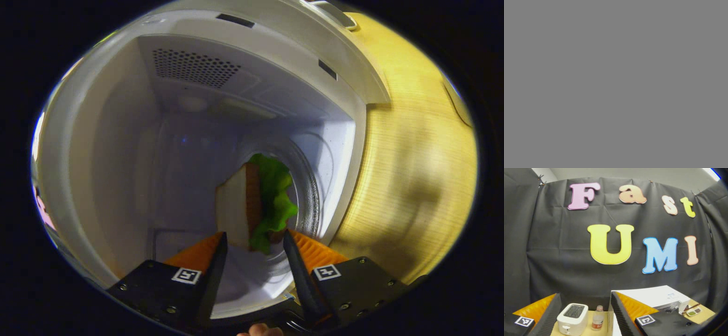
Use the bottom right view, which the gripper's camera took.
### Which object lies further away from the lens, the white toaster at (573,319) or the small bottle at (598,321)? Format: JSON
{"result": "small bottle"}

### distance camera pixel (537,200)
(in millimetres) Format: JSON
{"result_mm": 697}

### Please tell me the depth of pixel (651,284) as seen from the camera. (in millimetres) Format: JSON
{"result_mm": 827}

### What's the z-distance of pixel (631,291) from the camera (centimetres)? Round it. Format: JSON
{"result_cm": 65}

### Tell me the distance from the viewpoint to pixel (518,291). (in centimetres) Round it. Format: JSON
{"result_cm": 47}

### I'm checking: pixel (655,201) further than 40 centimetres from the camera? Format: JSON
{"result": true}

